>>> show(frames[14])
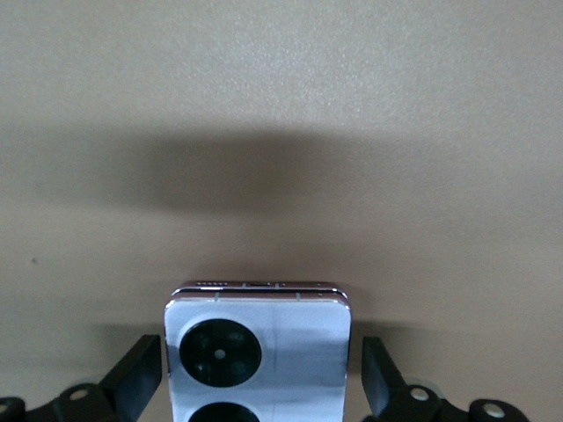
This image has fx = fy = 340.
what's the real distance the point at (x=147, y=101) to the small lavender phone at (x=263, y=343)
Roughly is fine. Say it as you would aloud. One hundred two millimetres.
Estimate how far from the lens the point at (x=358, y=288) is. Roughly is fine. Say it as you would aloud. One hundred forty-six millimetres.
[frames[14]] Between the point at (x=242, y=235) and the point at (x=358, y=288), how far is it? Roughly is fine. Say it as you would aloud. Fifty-five millimetres.
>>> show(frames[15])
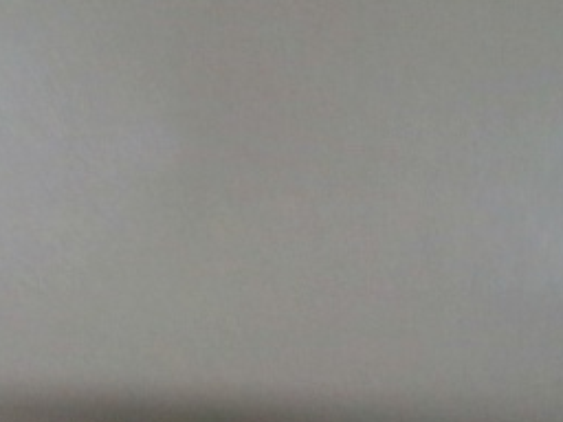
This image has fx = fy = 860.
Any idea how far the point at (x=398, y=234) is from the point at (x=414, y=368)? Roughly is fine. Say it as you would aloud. Forty-four millimetres.
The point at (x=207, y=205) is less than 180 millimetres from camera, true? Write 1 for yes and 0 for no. 0
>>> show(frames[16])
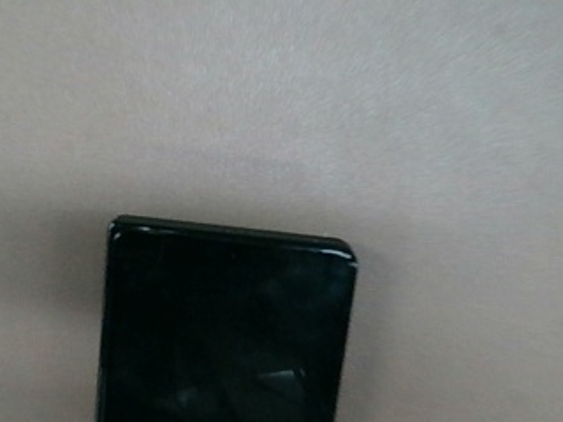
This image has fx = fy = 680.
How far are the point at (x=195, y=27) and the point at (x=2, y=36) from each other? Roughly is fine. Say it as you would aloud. Fifty-six millimetres.
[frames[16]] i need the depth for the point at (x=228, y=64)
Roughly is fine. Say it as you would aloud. Two hundred millimetres.
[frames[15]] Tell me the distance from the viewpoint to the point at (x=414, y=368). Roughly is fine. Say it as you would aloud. Two hundred eighty-four millimetres.
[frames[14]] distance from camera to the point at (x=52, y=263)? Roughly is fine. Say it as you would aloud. One hundred forty millimetres.
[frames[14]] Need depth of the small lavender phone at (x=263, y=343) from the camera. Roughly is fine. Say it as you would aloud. One hundred thirty-five millimetres.
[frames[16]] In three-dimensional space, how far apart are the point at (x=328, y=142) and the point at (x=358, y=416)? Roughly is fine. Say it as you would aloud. Eighty-four millimetres.
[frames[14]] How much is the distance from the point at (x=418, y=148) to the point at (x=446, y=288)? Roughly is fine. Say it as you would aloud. Sixty-three millimetres.
